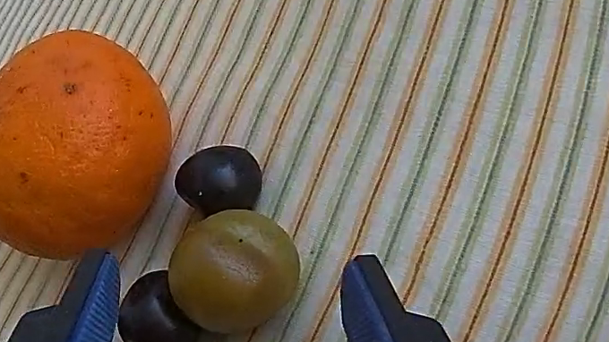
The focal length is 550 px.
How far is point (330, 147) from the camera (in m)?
0.15
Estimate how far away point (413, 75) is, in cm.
14.8
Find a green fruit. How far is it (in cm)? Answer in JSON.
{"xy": [236, 265], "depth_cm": 13.2}
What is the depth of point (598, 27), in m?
0.12
